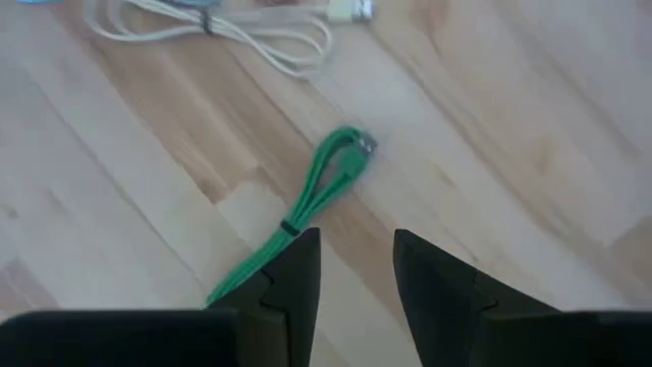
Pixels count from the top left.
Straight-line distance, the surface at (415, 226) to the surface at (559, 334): 183 millimetres.
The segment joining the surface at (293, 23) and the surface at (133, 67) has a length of 118 millimetres.
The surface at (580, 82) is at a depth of 210 millimetres.
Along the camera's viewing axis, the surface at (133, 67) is 236 millimetres out.
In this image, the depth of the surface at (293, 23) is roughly 225 millimetres.
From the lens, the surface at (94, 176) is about 241 millimetres away.
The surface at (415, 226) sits 221 millimetres from the camera.
